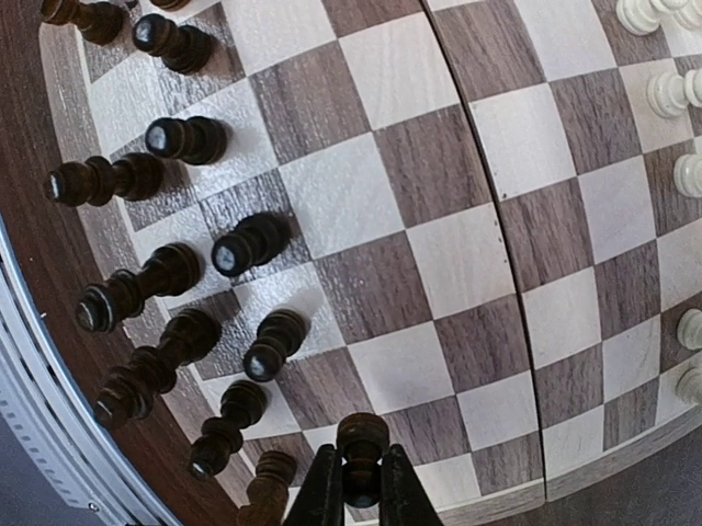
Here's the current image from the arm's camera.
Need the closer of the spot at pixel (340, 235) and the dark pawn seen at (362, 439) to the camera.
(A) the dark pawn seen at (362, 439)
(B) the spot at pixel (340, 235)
(A) the dark pawn seen at (362, 439)
